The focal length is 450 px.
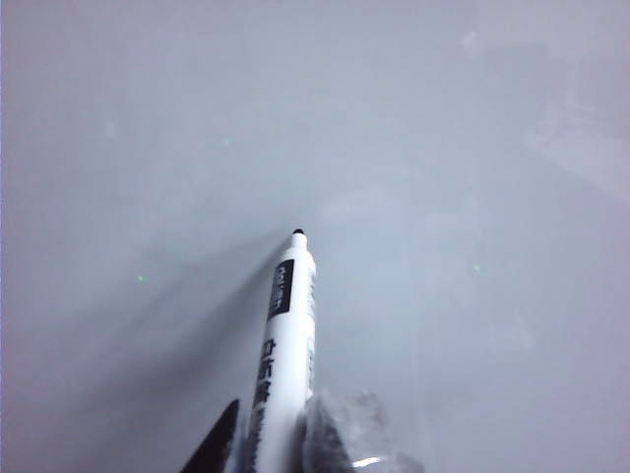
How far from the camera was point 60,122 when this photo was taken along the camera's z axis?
0.629ft

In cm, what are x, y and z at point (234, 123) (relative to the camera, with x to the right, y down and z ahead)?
(-3.6, -4.6, 18.6)

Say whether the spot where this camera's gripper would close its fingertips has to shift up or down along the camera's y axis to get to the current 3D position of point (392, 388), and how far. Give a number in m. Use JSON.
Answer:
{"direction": "down", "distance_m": 0.036}

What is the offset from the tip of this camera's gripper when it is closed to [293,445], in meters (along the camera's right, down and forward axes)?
(0.003, 0.007, -0.001)

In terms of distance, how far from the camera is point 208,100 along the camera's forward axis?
0.604ft

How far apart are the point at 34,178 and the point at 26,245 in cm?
3.4

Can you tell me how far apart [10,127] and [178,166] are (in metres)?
0.07

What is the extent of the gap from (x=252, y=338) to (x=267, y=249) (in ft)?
0.15

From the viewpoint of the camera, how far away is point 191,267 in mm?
207

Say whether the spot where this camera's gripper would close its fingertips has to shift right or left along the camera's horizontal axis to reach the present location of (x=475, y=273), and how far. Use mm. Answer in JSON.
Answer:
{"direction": "right", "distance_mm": 74}

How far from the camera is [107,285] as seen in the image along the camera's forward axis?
21.4 cm

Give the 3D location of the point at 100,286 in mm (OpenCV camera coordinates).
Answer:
(-105, 24, 215)

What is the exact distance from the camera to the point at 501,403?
0.21 metres

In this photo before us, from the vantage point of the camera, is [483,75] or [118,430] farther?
[118,430]

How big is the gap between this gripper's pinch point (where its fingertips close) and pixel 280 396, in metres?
0.01

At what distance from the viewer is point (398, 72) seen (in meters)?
0.17

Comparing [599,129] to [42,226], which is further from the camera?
[42,226]

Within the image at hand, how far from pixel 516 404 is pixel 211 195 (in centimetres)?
17.1

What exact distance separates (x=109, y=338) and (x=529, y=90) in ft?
0.70

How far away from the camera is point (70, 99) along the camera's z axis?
18.9 centimetres

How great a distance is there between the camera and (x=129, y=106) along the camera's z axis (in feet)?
0.62

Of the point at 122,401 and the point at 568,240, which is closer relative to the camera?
the point at 568,240

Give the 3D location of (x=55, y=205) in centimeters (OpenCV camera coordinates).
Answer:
(-12.0, -1.3, 20.4)

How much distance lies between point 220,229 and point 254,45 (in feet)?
0.26

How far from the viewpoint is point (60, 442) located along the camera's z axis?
0.764 feet
